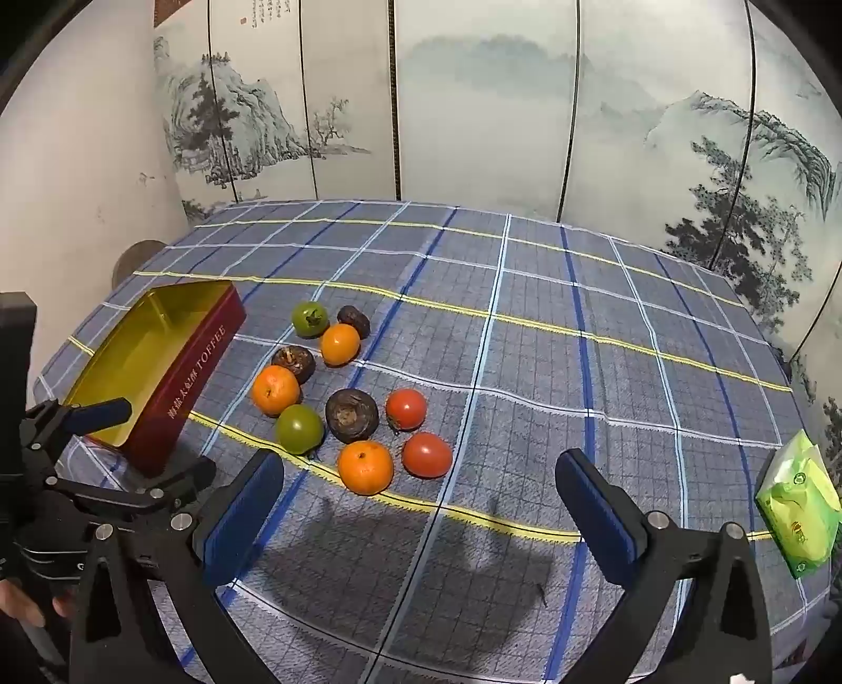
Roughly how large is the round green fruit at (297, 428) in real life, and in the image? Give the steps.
Real size ≈ 3.4 cm
Endpoints: (287, 407), (309, 450)
Size in pixels = √((309 − 287)² + (450 − 407)²) = 48 px
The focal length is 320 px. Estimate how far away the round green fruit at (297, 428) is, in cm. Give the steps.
Distance from the camera = focal length × real size / size in pixels = 320 × 3.4 / 48 = 22.7 cm
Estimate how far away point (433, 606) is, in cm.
15.4
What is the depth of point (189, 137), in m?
1.039
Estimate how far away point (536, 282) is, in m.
0.394
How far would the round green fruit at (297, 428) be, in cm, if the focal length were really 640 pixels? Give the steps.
Distance from the camera = focal length × real size / size in pixels = 640 × 3.4 / 48 = 45.3 cm
